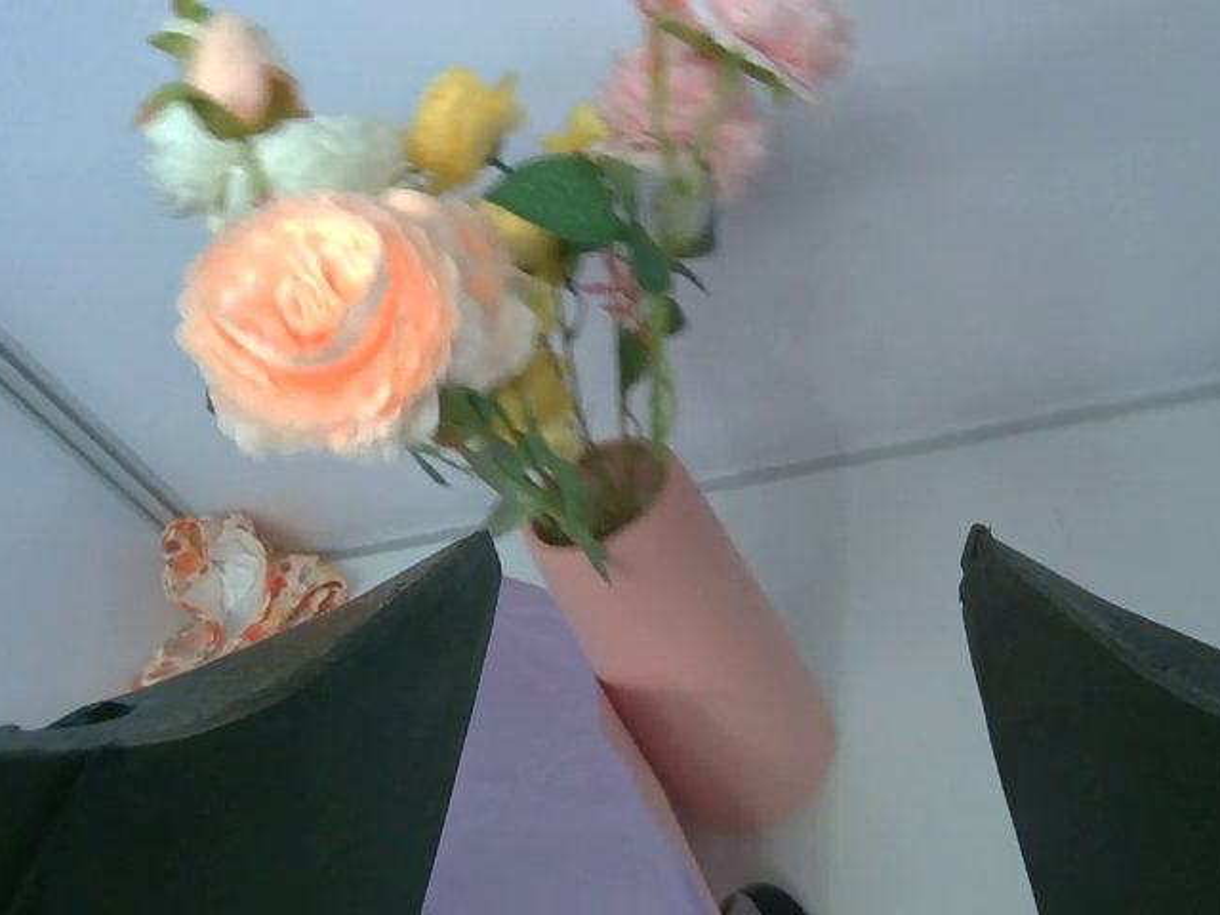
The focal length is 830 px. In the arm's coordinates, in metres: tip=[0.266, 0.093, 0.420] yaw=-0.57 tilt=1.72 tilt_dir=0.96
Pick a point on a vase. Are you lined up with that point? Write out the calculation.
Vase: at (713, 694)
Going straight down, the gripper lands: below the image
Error right in the image: about -0.094 m
Error up in the image: about 0.146 m
Image right, in the arm's axes = (cos(yaw), sin(yaw)) = (cos(-0.57), sin(-0.57)) = (0.842, -0.540)
Image up, in the arm's axes = (-sin(yaw), cos(yaw)) = (0.540, 0.842)
Move = error right * image right + error up * image up = -0.094 * (0.842, -0.540) + 0.146 * (0.540, 0.842) = (0.000, 0.174) m
New position = tip + move = (0.266, 0.093) + (0.000, 0.174) = (0.266, 0.267) m
Length of the move = sqrt(0.000^2 + 0.174^2) = 0.174 m
Lined up (within 0.02 m)? 0.174 >= 0.02, so no
